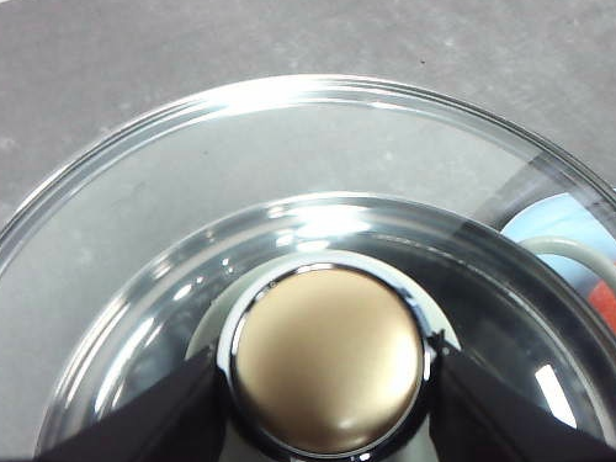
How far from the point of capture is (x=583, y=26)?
563mm

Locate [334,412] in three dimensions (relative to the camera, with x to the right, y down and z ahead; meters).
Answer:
(0.005, 0.033, 0.102)

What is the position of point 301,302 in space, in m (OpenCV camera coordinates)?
(-0.001, 0.014, 0.112)

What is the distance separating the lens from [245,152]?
0.480 metres

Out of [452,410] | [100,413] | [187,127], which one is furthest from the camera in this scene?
[187,127]

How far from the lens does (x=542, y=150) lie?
18.3cm

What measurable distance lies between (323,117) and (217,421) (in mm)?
422

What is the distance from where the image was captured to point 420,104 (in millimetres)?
190

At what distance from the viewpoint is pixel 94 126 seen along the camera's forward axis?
49.5 centimetres

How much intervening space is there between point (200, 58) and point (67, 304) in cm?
27.1

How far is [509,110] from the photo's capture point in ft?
1.638

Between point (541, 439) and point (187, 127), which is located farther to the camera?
point (187, 127)

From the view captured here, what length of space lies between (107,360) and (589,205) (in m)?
0.156

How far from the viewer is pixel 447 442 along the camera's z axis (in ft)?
0.351

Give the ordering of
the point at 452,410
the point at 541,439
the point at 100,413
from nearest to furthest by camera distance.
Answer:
the point at 541,439 → the point at 452,410 → the point at 100,413

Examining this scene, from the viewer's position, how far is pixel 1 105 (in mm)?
514

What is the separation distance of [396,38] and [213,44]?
7.05 inches

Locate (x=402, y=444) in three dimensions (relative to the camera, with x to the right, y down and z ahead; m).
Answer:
(0.018, 0.040, 0.105)

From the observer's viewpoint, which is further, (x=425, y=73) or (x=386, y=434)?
(x=425, y=73)

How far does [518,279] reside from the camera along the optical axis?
0.181 metres

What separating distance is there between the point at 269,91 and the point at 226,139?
1.008 feet

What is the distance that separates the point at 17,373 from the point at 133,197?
0.151m

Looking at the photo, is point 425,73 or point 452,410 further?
point 425,73
